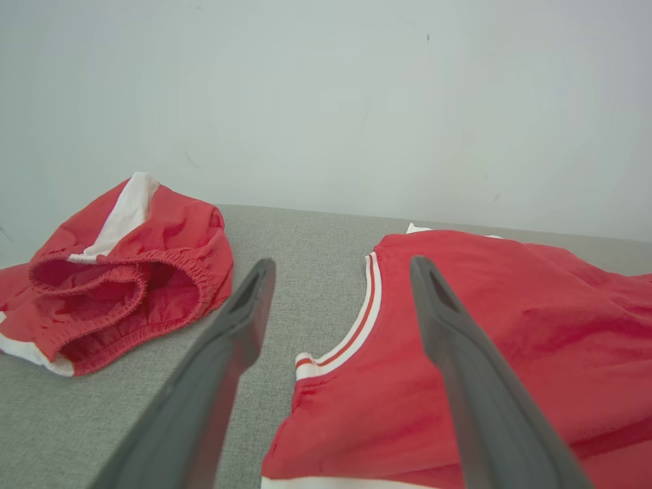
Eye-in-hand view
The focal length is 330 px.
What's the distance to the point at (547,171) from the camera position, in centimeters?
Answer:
60 centimeters or so.
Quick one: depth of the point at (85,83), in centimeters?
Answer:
I'd estimate 59 centimeters.
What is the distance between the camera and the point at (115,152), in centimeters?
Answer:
Looks like 64 centimeters.
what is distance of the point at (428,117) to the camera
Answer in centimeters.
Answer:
The camera is 58 centimeters from the point at (428,117).
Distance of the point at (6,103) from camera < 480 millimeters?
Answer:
No
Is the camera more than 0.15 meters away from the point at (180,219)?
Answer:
Yes
